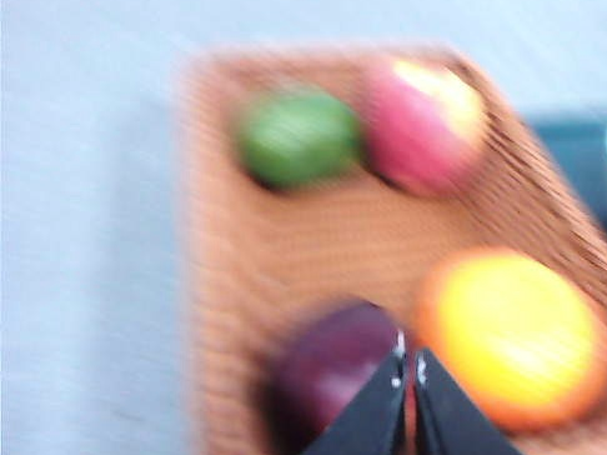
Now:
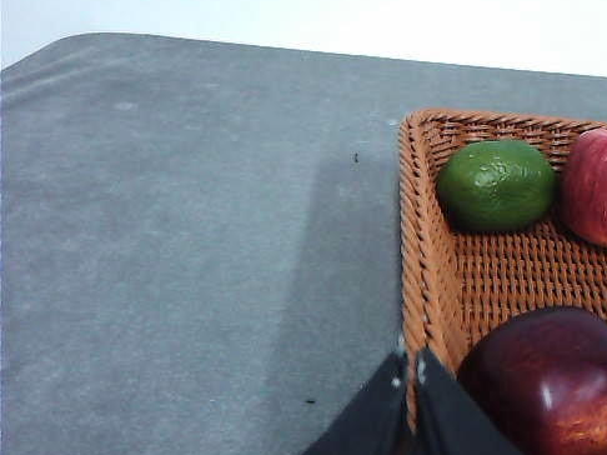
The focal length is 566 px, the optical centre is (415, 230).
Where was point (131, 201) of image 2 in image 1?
out of view
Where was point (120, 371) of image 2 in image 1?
out of view
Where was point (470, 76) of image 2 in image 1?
out of view
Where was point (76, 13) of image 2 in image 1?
out of view
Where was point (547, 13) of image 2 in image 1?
out of view
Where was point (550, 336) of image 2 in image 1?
[329, 345]
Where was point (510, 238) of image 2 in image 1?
[329, 192]
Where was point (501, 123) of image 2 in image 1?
[309, 65]
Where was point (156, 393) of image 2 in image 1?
out of view
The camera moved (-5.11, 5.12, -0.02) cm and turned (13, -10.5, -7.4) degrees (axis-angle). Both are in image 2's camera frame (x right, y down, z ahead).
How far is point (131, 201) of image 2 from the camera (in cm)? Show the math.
Same point in image 1: out of view, so can't triangulate
Depth by eye ≈ 37.7 cm
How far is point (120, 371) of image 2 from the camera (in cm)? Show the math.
Same point in image 1: out of view, so can't triangulate
Depth by eye ≈ 26.0 cm
